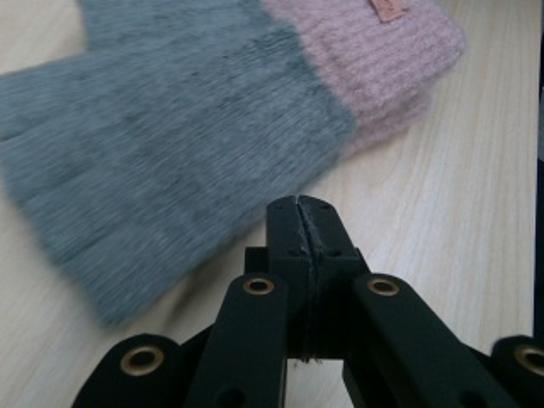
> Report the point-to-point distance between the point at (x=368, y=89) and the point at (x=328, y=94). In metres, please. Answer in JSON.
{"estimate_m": 0.015}
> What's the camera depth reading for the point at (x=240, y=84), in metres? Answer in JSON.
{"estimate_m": 0.140}
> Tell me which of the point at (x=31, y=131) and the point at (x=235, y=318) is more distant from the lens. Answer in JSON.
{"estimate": "point at (x=31, y=131)"}
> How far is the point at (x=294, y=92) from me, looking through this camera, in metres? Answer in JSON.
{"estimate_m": 0.143}
